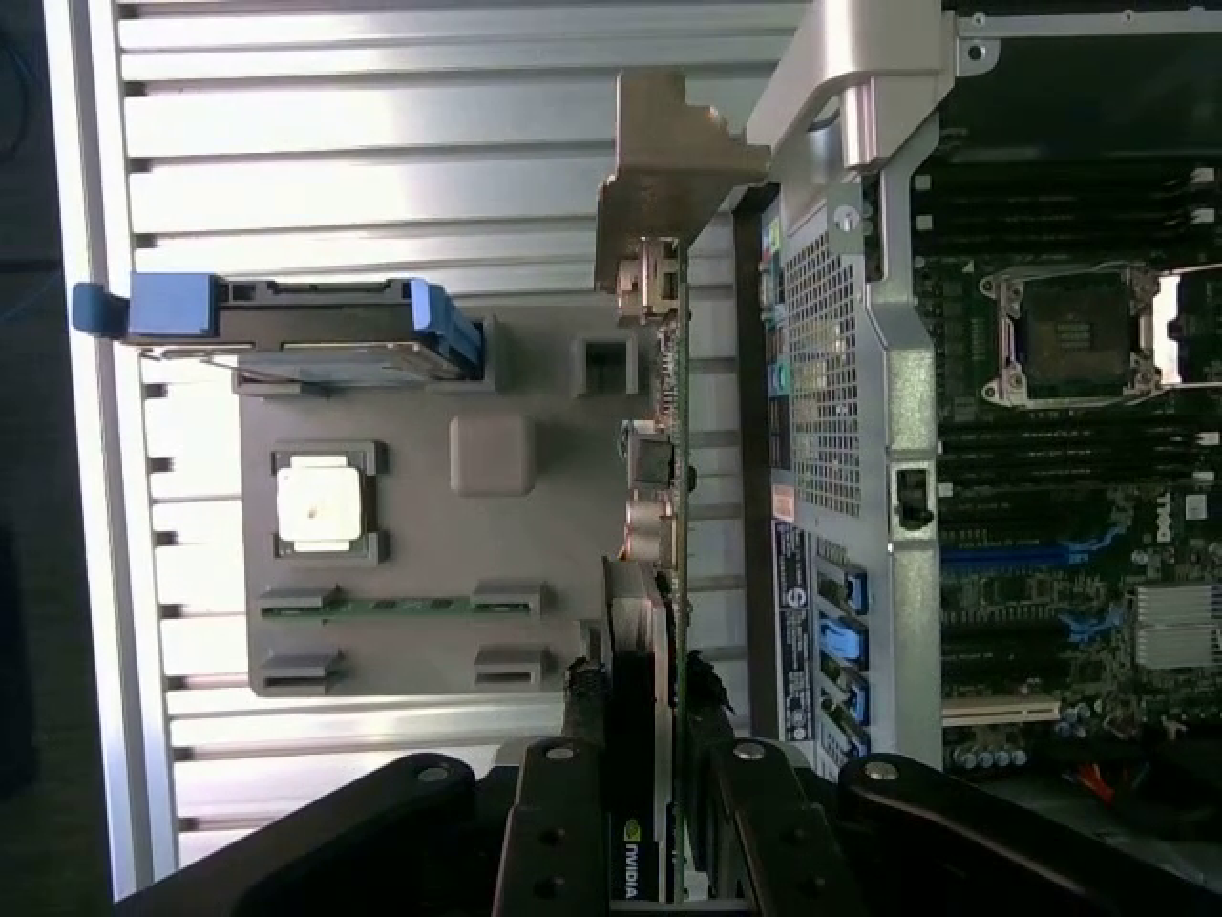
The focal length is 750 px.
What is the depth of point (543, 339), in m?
0.405
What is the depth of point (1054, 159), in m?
0.389
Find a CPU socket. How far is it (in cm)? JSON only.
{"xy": [1075, 325], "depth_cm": 39.6}
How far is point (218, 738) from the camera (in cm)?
41.6
